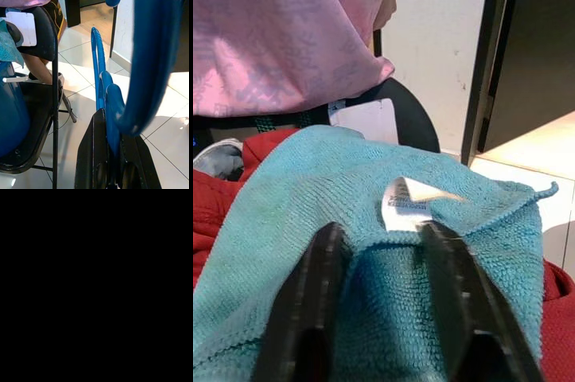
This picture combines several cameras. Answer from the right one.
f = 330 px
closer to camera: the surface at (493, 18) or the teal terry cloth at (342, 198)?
teal terry cloth at (342, 198)
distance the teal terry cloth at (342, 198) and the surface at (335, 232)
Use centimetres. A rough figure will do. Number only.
3
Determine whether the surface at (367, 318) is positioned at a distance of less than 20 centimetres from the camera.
Yes
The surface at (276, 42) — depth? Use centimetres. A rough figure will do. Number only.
26
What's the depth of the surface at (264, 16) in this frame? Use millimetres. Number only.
241
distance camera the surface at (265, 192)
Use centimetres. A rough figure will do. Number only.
15
